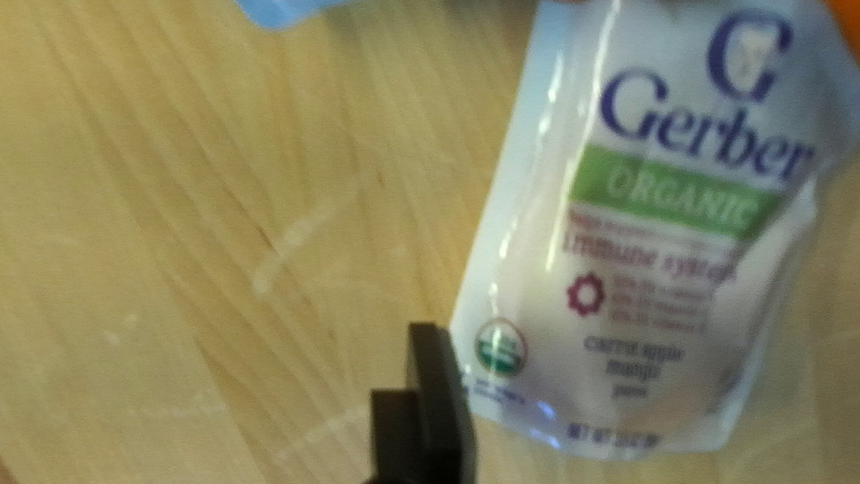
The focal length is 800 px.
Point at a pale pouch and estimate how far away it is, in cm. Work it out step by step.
Location: (641, 251)
Edges: (523, 74), (813, 224)
Apparent size = sqrt((813 - 523)^2 + (224 - 74)^2) = 326 px
Real size: about 6.8 cm
Depth = focal length * real size / apparent size = 800 * 6.8 / 326 = 16.7 cm
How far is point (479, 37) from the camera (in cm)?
15.9
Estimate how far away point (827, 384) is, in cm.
20.5
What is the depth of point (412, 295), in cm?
18.3
